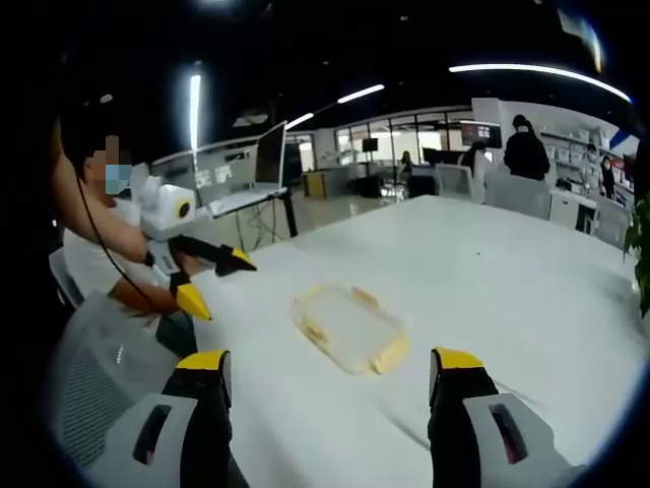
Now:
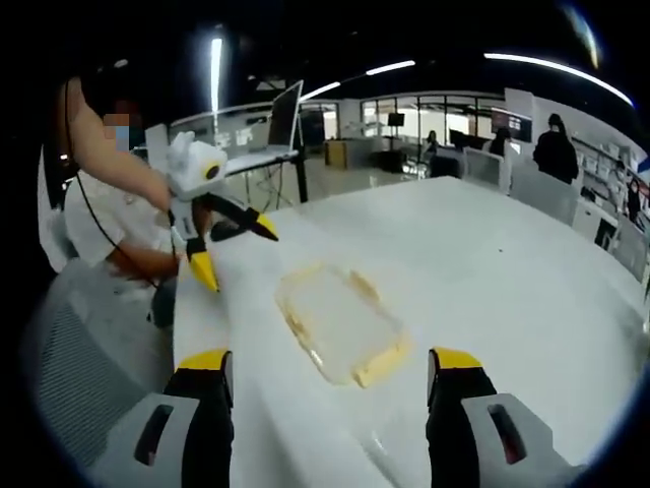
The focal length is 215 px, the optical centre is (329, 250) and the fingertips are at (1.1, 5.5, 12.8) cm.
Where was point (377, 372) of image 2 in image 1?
[389, 359]
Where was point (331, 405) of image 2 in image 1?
[352, 392]
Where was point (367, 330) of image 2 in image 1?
[373, 330]
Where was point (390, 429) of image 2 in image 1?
[407, 408]
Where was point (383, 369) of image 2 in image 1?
[395, 355]
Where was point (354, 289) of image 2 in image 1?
[356, 300]
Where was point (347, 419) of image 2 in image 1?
[368, 402]
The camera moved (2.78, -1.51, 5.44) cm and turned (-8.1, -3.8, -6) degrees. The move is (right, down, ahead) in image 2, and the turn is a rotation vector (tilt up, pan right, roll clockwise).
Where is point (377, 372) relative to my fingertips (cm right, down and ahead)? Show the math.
In image 1: (389, 359)
Lens distortion: large, but it mostly cancels out here
Without the rotation = (389, 359) rotated by (8.1, 3.8, 6) degrees = (391, 331)
Parallax in y = 331 − 372 = -41 px
Pixels from centre = 331 − 250 = 81 px
Depth = (focal length × move down − pixels from centre × move ahead) ÷ parallax = (215 × (-1.51) − 81 × 5.44) ÷ (-41) = (-324.65 − 440.64) ÷ (-41) = -765.29 ÷ (-41) = 18.7 cm
Right of the camera ≈ 4.8 cm
Down from the camera ≈ 12.2 cm
From the fingertips = (right, down, depth) − fingertips = (4.8, 12.2, 18.7) − (1.1, 5.5, 12.8) = (3.7, 6.7, 5.9) cm
Between the fingers? no
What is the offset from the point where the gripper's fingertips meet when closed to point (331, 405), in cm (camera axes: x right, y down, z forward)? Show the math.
In image 1: (352, 392)
Lens distortion: too large to triangulate
Depth ≈ 16.4 cm
Right of the camera ≈ 0.2 cm
Down from the camera ≈ 14.5 cm
From the fingertips = (right, down, depth) − fingertips = (0.2, 14.5, 16.4) − (1.1, 5.5, 12.8) = (-0.9, 9.0, 3.6) cm
Between the fingers? no
